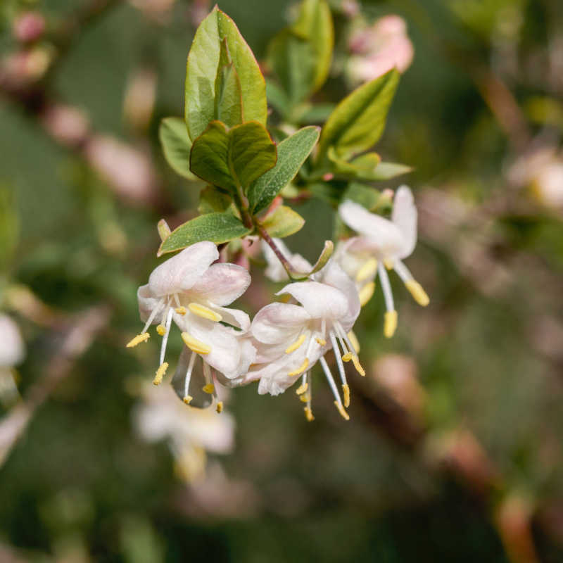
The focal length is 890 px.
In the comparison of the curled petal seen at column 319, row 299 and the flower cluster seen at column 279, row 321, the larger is the flower cluster.
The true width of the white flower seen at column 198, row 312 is 0.9in.
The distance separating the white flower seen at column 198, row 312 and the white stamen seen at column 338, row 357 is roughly 1.1in.
